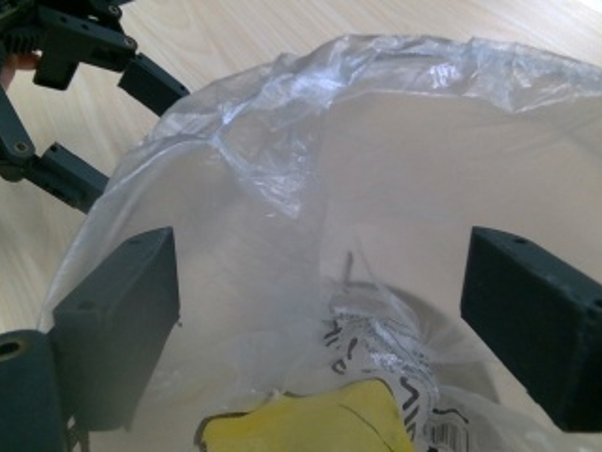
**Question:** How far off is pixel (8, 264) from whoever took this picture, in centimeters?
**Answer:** It's about 25.5 centimeters away.

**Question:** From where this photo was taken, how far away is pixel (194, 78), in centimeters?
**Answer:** Roughly 34.0 centimeters.

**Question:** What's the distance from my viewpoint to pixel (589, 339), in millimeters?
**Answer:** About 68 millimeters.

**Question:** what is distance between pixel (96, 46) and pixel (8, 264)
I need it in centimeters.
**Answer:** That's roughly 15.3 centimeters.

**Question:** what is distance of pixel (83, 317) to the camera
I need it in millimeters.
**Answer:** Depth: 62 millimeters.

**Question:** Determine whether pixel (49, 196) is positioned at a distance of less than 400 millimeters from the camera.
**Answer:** yep

